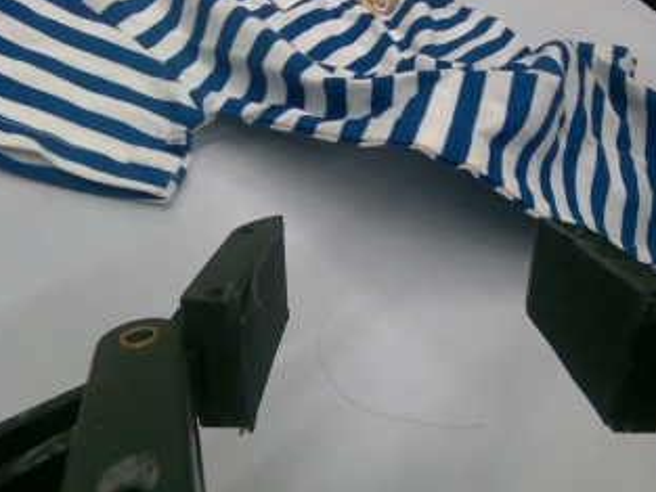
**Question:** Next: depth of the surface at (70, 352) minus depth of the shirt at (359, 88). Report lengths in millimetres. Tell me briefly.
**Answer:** -51 millimeters.

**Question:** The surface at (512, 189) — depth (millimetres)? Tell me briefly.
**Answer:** It's roughly 192 millimeters from the lens.

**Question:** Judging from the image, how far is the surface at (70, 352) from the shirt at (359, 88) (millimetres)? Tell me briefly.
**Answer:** It's about 142 millimeters.

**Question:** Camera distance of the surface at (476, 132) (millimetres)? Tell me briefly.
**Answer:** Roughly 189 millimeters.

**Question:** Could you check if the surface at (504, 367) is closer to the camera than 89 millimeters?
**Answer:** no

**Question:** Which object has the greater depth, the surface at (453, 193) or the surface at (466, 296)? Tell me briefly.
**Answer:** The surface at (453, 193), by depth.

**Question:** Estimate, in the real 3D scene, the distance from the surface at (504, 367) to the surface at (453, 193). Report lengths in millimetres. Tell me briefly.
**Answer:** About 86 millimeters apart.

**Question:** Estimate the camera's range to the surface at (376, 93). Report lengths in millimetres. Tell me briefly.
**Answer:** Close to 192 millimeters.

